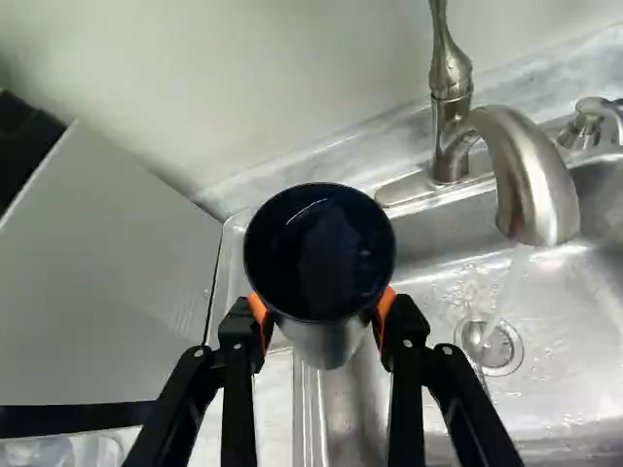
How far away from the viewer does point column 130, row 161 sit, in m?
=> 0.378 m
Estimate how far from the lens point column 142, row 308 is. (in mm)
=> 336 mm
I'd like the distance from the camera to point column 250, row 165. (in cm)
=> 49.2 cm
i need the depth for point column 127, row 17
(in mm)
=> 279 mm
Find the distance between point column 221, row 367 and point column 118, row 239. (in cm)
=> 32.9 cm
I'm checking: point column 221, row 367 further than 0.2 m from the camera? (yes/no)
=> no
